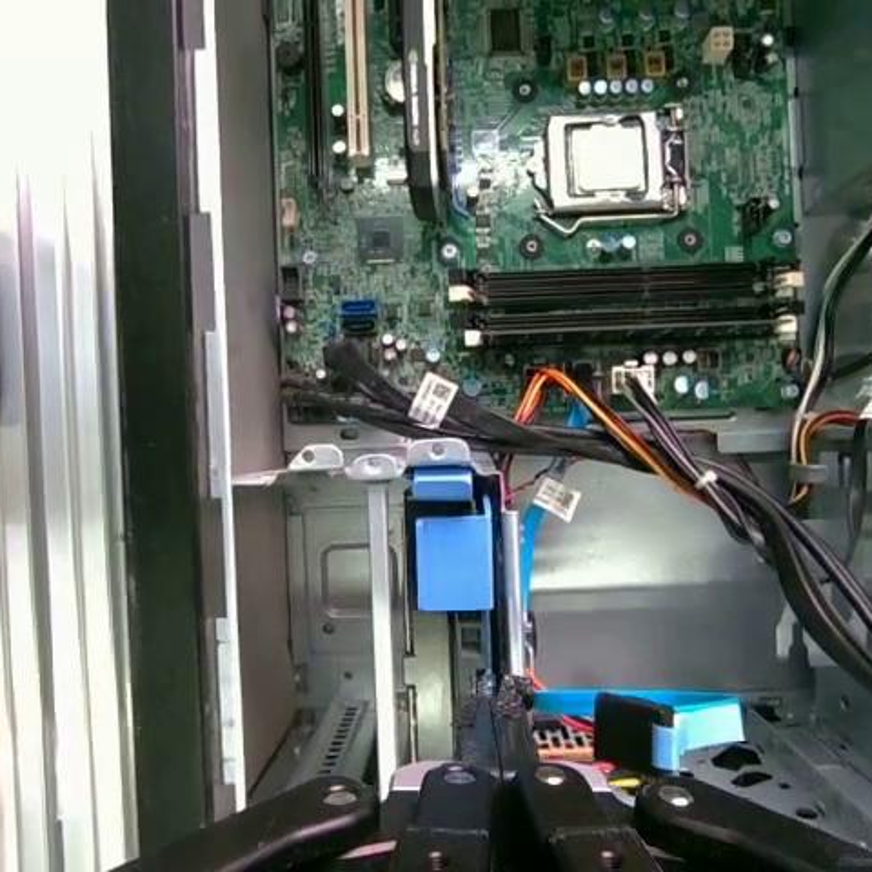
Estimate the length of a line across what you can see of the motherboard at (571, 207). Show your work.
Actual size ≈ 24.2 cm
Edges: (280, 207), (794, 207)
Size in pixels = 794 − 280 = 514 px
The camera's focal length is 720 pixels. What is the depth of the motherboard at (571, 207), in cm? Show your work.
Depth = focal length × actual size / size in pixels = 720 × 24.2 / 514 = 33.9 cm
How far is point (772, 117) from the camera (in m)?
0.34
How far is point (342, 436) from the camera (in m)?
0.35
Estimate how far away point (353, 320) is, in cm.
33.2
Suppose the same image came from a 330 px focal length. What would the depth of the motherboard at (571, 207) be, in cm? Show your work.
Depth = focal length × actual size / size in pixels = 330 × 24.2 / 514 = 15.5 cm
